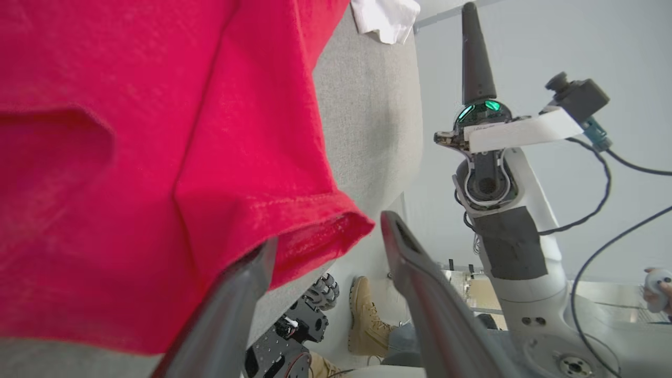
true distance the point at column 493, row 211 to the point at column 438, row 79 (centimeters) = 101
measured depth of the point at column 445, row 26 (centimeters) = 106
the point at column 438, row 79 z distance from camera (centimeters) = 110
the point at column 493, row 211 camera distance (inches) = 11
